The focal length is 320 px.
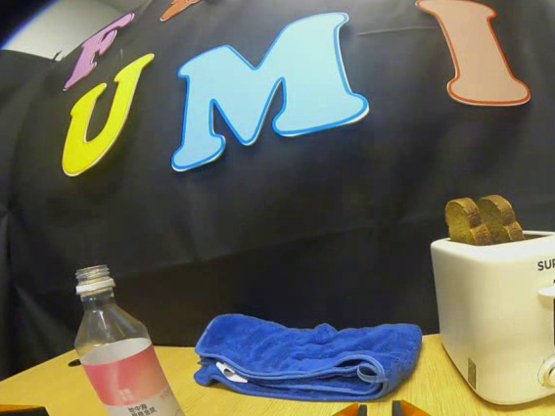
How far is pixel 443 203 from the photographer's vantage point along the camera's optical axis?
420 millimetres

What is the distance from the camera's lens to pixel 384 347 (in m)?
0.335

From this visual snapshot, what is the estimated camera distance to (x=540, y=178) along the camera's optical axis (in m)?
0.375

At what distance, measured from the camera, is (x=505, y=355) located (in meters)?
0.172

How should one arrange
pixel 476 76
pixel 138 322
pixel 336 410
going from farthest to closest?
pixel 476 76, pixel 336 410, pixel 138 322

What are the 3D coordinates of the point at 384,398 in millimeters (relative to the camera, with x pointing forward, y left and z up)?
(253, -99, -221)

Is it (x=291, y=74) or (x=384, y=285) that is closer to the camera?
(x=384, y=285)

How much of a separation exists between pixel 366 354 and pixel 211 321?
27.9cm

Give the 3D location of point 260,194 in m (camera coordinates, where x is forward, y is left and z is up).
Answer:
(0.493, 0.027, 0.025)

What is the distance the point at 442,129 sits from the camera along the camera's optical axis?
0.430m

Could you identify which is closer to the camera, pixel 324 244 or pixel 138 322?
pixel 138 322

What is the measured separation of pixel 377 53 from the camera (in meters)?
0.470

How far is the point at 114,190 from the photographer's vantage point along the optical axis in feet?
1.977

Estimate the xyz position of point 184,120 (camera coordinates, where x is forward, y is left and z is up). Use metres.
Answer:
(0.559, 0.183, 0.189)

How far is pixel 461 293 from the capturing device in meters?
0.243

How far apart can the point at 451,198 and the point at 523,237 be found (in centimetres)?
18.0

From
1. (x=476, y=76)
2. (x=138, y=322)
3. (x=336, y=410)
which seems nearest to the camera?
(x=138, y=322)

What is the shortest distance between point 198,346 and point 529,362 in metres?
0.429

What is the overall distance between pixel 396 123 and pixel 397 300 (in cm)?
31.2

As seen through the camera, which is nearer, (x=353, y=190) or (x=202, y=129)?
(x=353, y=190)

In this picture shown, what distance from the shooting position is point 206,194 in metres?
0.525

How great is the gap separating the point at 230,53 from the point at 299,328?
59.5cm

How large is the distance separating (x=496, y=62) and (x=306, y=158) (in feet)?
1.321
